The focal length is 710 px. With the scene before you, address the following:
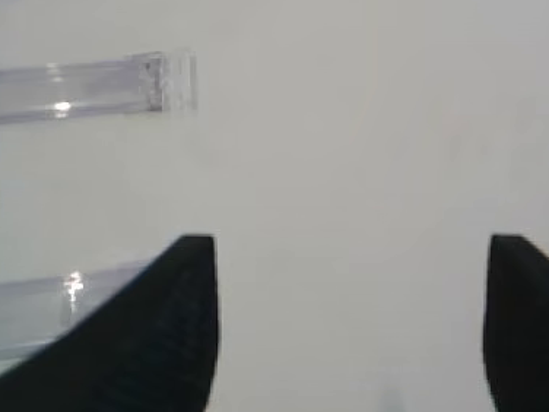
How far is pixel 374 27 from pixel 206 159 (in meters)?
0.131

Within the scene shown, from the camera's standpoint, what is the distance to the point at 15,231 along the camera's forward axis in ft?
1.158

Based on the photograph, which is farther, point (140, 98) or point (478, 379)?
point (140, 98)

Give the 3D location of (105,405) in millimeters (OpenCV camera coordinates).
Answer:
(-16, 19, 76)

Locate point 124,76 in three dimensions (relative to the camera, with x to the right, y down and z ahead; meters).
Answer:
(-0.081, -0.071, 0.397)

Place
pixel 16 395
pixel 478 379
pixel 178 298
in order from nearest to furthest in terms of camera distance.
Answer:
pixel 16 395 → pixel 178 298 → pixel 478 379

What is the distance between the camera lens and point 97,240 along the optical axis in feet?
1.145

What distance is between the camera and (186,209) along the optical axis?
355 mm

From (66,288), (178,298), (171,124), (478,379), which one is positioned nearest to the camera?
(178,298)

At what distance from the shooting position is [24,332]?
12.97 inches

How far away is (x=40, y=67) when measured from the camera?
401 millimetres

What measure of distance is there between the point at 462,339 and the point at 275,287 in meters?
0.087

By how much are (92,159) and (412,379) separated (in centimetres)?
18.9

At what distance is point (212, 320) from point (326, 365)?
0.670 ft

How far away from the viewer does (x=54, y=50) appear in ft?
1.334

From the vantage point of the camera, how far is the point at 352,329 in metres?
0.322

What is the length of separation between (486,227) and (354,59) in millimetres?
124

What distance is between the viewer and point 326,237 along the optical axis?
34.4cm

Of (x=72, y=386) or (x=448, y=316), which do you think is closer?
(x=72, y=386)

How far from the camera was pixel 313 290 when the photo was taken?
0.332 meters

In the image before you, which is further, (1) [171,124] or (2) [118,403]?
(1) [171,124]

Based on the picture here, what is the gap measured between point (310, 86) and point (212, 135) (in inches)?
2.39

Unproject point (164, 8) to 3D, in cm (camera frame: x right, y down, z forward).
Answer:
(-6.5, -11.7, 42.2)
